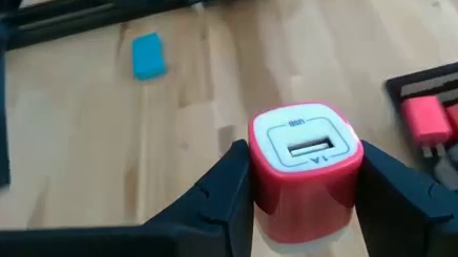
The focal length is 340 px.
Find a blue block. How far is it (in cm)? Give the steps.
Pixel: (147, 44)
Edges: (132, 59), (161, 54)
Size in the image = sqrt((161 - 132)^2 + (59 - 54)^2) = 29 px
Real size ≈ 3.7 cm
Distance = focal length * real size / size in the image = 340 * 3.7 / 29 = 43.4 cm
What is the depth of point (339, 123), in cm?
9.9
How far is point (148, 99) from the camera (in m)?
0.413
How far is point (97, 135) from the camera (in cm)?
39.4
